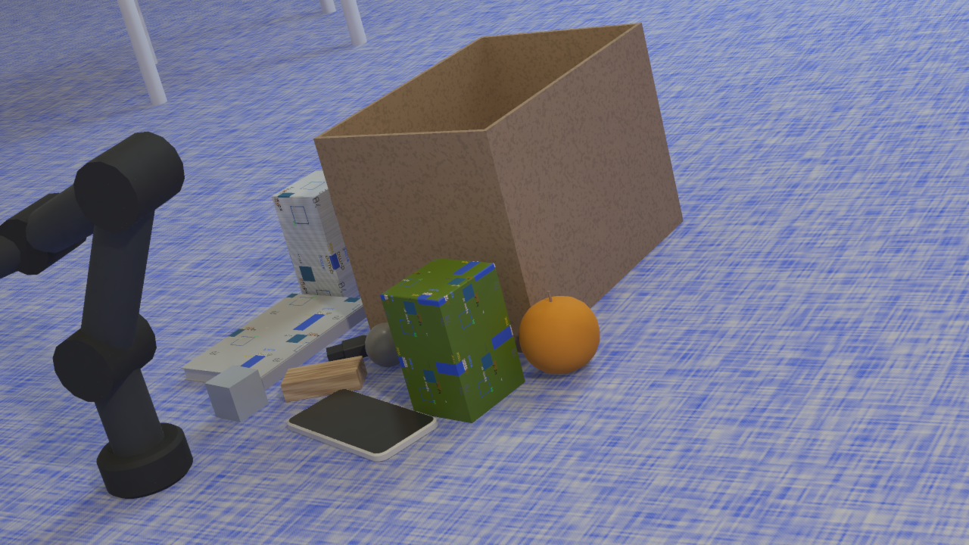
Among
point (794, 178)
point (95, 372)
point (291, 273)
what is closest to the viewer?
point (95, 372)

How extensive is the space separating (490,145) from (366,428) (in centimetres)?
27.0

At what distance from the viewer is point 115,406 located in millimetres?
1337

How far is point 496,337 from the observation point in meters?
1.347

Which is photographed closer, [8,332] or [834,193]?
[834,193]

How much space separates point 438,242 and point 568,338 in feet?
0.565

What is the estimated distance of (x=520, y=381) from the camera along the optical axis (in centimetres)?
137.5

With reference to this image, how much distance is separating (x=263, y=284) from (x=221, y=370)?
0.839 feet

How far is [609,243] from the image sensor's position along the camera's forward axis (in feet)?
4.993

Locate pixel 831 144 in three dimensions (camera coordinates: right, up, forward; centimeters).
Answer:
(39.3, 14.4, 175.0)

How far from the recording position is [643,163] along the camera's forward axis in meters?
1.574

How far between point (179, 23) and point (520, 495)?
2530 millimetres

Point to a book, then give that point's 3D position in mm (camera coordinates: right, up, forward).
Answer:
(280, 337), at (-208, -67, 1579)

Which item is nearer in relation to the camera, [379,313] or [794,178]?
[379,313]

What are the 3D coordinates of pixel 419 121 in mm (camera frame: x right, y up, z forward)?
(-67, 155, 1587)

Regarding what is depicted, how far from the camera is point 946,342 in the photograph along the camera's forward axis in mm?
1259

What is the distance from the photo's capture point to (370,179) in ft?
4.743

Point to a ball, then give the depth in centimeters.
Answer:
(381, 346), 145.7 centimeters

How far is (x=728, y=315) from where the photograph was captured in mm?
1406
